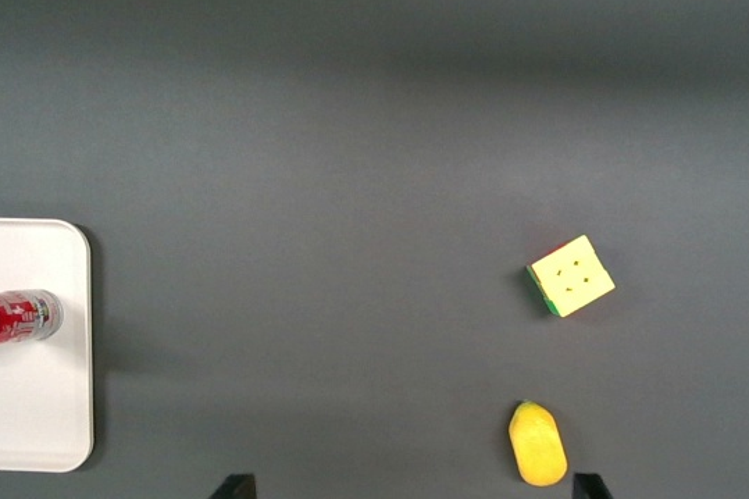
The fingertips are 40 centimeters off the table.
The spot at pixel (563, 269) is 5 centimeters above the table.
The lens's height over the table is 55 centimeters.
